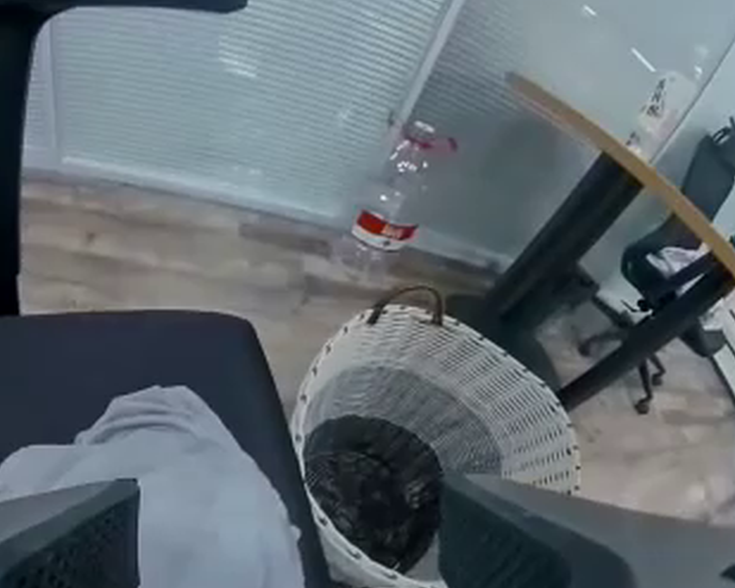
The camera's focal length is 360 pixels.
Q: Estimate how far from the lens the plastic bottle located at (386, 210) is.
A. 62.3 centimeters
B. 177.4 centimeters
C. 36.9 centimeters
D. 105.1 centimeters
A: D. 105.1 centimeters
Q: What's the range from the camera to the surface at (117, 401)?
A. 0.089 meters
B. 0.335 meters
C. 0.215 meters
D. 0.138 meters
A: C. 0.215 meters
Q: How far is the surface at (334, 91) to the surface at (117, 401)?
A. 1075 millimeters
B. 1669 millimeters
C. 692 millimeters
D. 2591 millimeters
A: A. 1075 millimeters
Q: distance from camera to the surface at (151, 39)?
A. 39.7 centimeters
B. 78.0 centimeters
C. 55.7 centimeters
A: B. 78.0 centimeters
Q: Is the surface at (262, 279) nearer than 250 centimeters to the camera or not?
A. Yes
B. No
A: A. Yes
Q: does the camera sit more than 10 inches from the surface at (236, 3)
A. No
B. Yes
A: A. No
